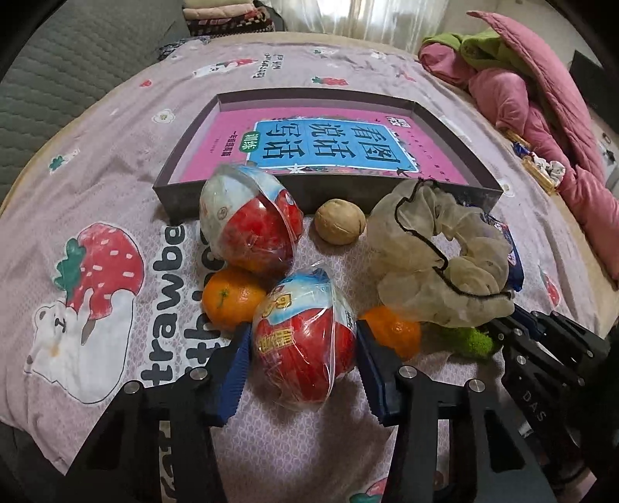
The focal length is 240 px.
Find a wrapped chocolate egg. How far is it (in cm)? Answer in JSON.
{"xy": [304, 341], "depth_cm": 9.0}
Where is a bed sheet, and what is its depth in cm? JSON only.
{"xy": [115, 163], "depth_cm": 20.7}
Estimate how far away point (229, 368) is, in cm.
7.8
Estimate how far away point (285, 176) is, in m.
0.147
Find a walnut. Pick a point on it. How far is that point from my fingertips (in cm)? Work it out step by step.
Where the fingertips would meet: at (305, 327), depth ≈ 13.1 cm
Walnut: at (339, 221), depth ≈ 14.8 cm
Forward = object depth − fingertip depth = 14.8 − 13.1 = 1.7 cm
Right of the fingertips ≈ 2.2 cm
Down from the fingertips ≈ -6.2 cm
Distance = √(forward² + right² + down²) = √(1.7² + 2.2² + (-6.2)²) = 6.8 cm
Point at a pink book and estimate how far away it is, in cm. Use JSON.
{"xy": [329, 145], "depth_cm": 22.3}
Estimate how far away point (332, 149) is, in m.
0.218
